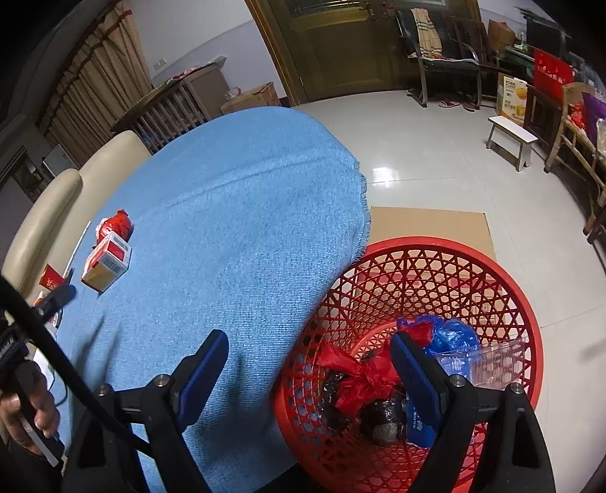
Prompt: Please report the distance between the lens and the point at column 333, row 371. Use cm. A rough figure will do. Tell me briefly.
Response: The point at column 333, row 371 sits 23 cm from the camera.

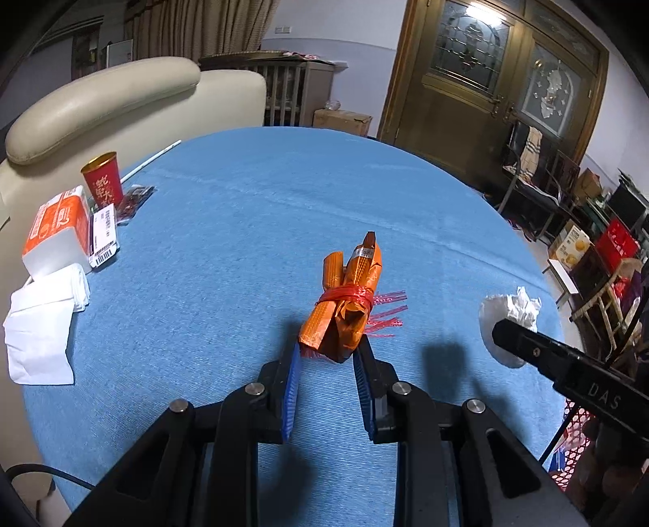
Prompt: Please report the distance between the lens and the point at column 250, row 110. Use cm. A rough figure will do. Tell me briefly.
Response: The point at column 250, row 110 sits 71 cm from the camera.

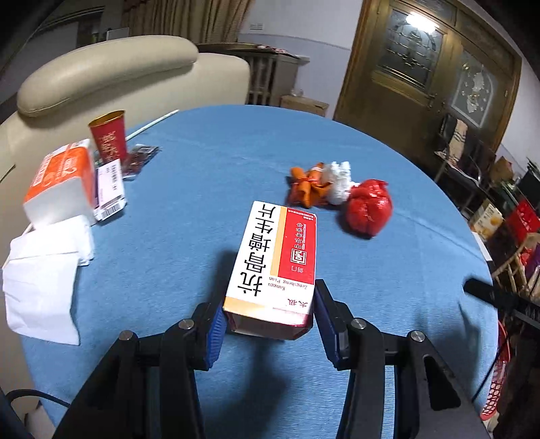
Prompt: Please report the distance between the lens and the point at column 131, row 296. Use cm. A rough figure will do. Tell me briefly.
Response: The point at column 131, row 296 sits 14 cm from the camera.

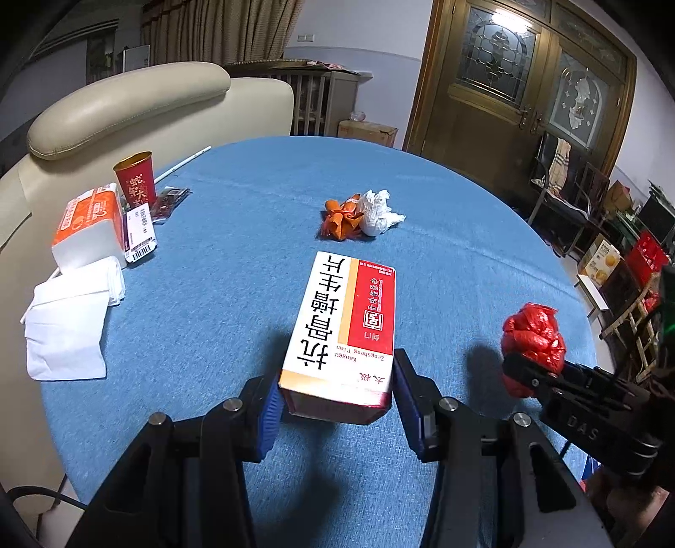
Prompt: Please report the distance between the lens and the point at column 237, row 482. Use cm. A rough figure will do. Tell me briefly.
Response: The point at column 237, row 482 sits 4 cm from the camera.

